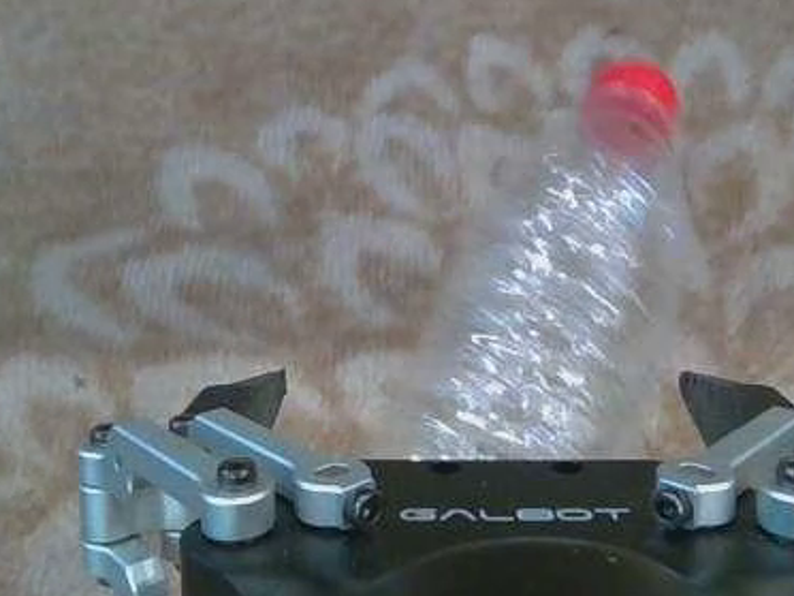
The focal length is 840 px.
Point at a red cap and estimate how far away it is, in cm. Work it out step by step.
Position in the image: (632, 105)
Endpoints: (583, 108), (679, 108)
Span in pixels = 679 - 583 = 96 px
Actual span ~ 3.5 cm
Distance from the camera = focal length * actual span / span in pixels = 840 * 3.5 / 96 = 30.6 cm
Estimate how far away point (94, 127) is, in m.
0.34
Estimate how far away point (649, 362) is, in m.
0.26
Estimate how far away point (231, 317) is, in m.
0.28
